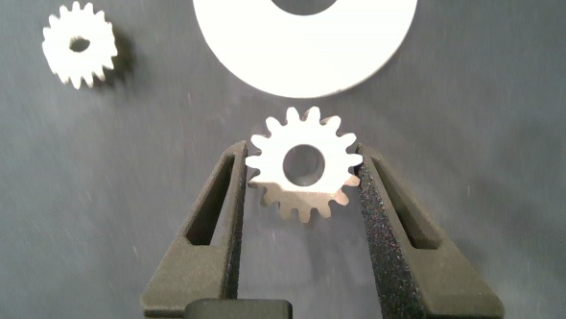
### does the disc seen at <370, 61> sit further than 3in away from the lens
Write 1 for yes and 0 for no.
1

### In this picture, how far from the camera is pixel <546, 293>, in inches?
7.7in

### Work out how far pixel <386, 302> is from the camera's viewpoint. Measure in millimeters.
87mm

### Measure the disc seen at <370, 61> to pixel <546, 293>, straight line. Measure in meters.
0.181m

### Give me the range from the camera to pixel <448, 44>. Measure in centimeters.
19.7cm

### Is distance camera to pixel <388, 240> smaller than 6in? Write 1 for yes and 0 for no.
1

